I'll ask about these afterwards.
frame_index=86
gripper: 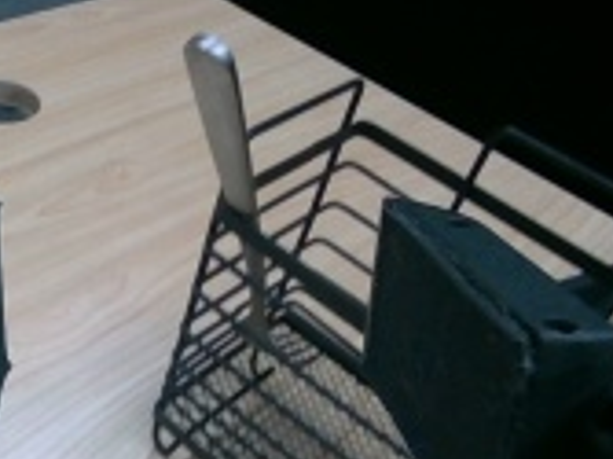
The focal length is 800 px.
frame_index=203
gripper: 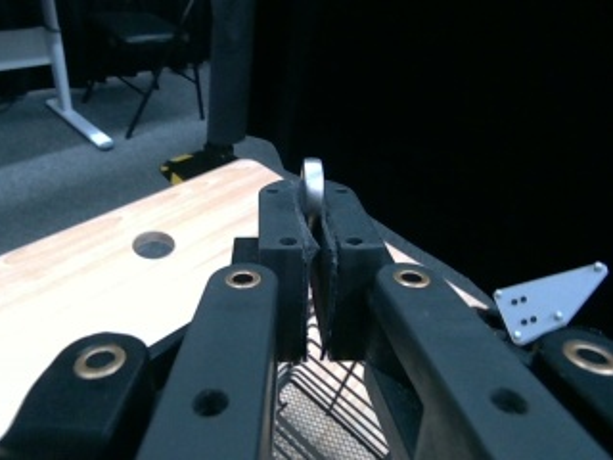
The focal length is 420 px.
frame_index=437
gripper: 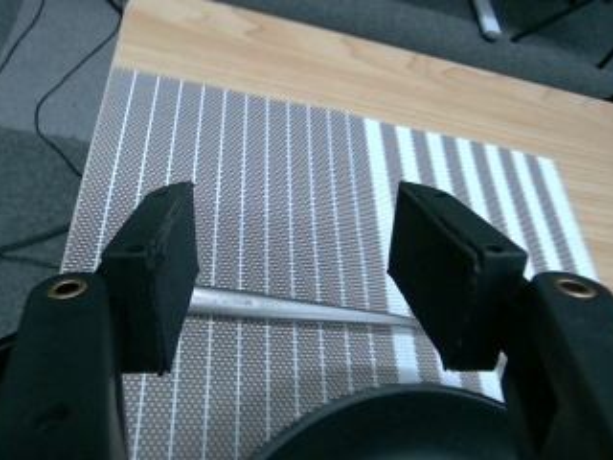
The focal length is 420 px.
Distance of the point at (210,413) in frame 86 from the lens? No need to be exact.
0.31 m
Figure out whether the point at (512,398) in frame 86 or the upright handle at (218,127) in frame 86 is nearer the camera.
the point at (512,398) in frame 86
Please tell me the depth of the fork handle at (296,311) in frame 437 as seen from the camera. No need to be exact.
0.19 m
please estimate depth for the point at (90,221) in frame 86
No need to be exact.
0.40 m
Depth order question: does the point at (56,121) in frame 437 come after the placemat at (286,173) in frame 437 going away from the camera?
yes
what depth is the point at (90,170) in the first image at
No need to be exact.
0.44 m
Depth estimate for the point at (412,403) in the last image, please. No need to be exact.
0.17 m
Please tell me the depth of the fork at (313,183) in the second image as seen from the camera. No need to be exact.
0.10 m
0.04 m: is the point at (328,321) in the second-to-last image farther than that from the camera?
yes
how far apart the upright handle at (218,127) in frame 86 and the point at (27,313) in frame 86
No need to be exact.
0.19 m
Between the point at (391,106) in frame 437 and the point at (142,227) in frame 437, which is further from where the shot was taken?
the point at (391,106) in frame 437
